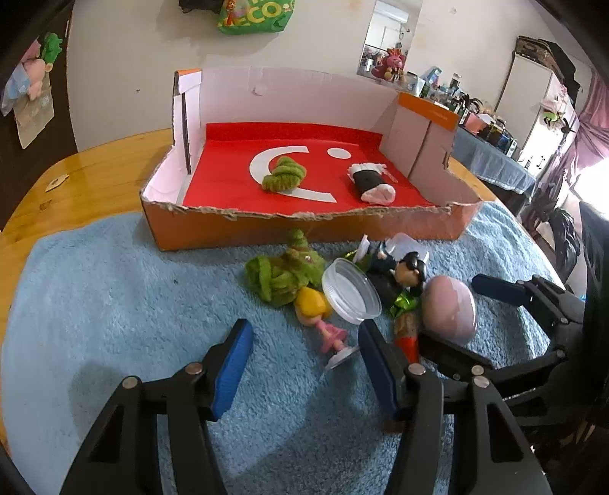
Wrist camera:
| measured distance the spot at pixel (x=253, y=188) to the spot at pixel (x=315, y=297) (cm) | 13 |
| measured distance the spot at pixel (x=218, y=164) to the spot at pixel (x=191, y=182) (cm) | 4 |
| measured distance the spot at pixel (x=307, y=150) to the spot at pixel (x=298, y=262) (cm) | 21 |
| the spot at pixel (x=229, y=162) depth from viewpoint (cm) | 23 |
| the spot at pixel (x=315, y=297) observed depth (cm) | 12 |
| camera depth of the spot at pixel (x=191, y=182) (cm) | 20 |
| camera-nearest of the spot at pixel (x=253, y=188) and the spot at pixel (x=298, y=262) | spot at pixel (x=298, y=262) |
